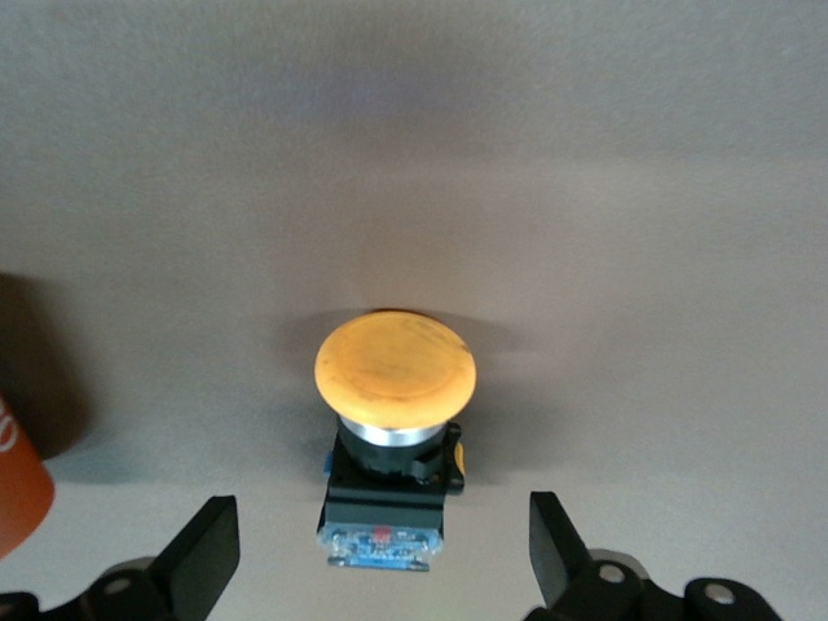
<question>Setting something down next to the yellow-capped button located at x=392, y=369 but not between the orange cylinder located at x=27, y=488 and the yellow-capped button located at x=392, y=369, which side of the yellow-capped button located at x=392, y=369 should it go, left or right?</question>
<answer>Right.</answer>
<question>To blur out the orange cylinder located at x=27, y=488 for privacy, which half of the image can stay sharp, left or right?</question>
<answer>Right.</answer>
